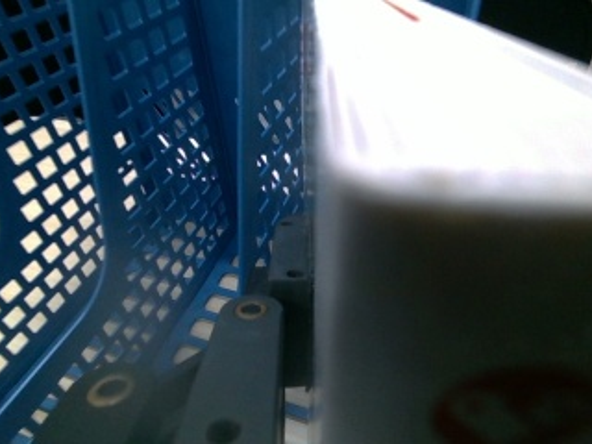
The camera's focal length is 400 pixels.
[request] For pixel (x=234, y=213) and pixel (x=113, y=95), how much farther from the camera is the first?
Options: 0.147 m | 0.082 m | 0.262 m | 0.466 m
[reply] 0.147 m
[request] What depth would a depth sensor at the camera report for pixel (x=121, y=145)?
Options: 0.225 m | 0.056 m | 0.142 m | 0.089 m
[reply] 0.225 m
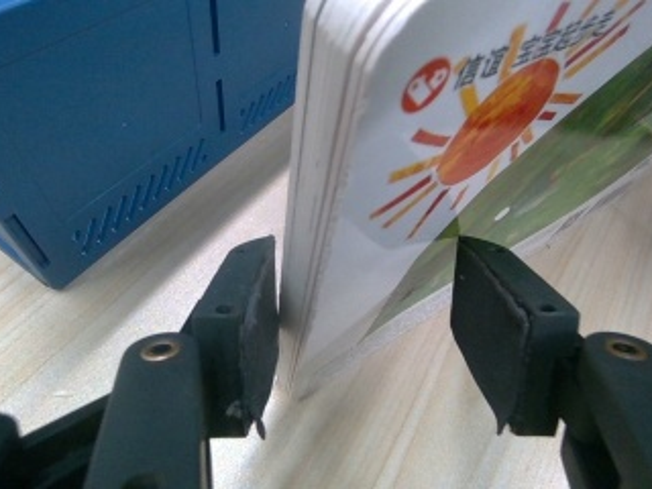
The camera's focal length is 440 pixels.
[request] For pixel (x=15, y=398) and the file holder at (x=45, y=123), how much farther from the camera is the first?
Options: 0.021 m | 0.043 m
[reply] 0.021 m
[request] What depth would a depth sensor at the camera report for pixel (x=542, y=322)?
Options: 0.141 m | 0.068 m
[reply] 0.068 m
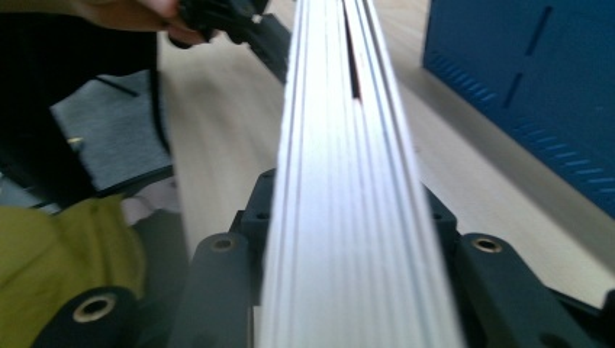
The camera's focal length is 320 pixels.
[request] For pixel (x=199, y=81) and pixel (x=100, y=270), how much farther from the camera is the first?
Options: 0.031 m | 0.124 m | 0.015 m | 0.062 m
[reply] 0.062 m
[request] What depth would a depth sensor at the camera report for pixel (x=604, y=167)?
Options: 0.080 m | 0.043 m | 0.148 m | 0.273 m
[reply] 0.148 m
